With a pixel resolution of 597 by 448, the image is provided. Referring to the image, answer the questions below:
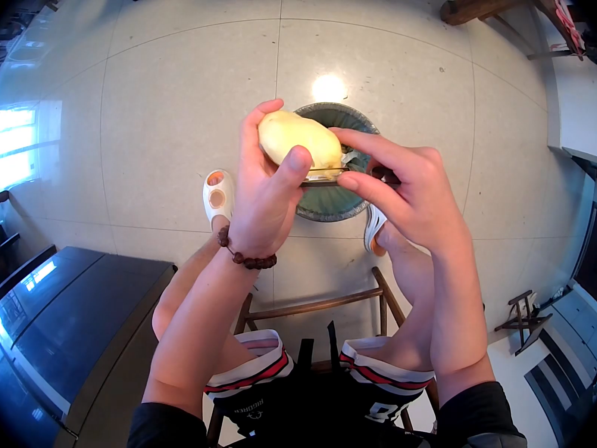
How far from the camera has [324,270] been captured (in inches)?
34.50

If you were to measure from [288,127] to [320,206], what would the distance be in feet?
1.203

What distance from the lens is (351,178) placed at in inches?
6.91

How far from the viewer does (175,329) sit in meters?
0.222

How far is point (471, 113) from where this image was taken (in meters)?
0.638

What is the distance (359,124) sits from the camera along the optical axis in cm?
46.7

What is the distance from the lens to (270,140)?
192mm

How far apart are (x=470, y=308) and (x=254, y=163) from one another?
28.9cm

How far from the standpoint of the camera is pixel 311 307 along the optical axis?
0.770 meters

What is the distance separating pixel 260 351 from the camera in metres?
0.515

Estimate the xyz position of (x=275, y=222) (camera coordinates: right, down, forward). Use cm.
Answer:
(-1.9, -0.1, 18.8)

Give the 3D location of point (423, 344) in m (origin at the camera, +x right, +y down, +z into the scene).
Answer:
(0.207, 0.201, 0.299)

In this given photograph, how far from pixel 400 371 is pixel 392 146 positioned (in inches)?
15.10

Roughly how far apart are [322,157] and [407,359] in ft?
1.200

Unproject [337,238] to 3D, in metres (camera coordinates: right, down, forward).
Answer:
(0.143, 0.053, 0.835)

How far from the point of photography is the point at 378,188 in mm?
178

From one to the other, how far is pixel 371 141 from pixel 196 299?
0.227 m
